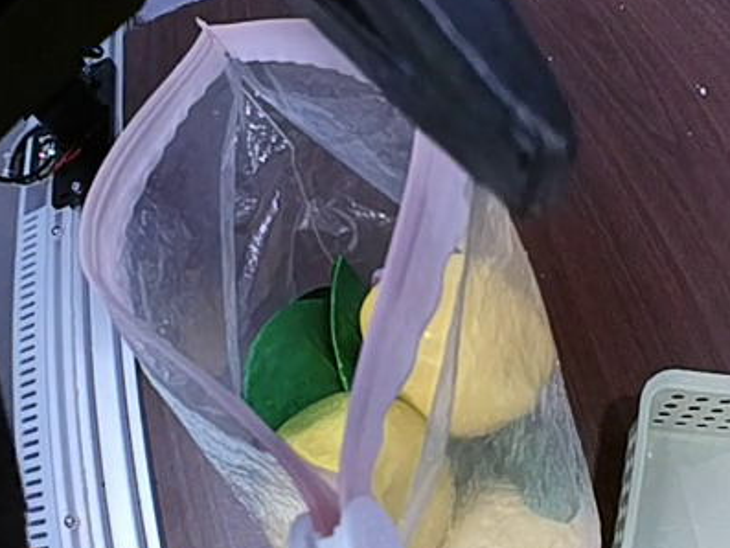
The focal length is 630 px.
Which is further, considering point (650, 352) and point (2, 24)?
point (650, 352)

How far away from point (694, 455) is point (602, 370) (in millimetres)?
85

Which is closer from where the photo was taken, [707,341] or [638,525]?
[638,525]

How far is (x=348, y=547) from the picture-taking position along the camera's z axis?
0.07 metres

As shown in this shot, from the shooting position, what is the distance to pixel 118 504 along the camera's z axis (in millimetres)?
415

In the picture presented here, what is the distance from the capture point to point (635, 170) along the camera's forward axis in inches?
17.99

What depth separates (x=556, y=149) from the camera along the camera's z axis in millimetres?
42

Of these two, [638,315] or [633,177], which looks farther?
[633,177]

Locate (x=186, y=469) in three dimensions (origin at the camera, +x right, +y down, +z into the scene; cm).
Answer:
(-12.7, 13.9, 41.9)

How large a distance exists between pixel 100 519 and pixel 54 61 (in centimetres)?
41.5

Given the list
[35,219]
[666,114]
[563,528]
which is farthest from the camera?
[35,219]

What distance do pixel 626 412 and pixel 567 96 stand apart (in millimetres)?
274

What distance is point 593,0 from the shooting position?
551 mm

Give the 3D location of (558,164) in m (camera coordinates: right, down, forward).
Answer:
(0.014, -0.008, 0.043)

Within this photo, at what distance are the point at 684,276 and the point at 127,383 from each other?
42.7 centimetres

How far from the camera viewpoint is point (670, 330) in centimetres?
39.6

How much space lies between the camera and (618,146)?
18.48 inches

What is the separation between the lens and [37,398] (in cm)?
47.0

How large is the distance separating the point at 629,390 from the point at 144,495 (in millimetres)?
348

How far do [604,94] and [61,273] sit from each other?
0.51 metres

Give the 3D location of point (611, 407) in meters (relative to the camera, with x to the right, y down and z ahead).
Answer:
(0.161, 0.087, 0.381)

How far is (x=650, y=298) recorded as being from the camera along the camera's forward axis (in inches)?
16.09

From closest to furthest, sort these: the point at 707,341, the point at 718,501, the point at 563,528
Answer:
1. the point at 563,528
2. the point at 718,501
3. the point at 707,341
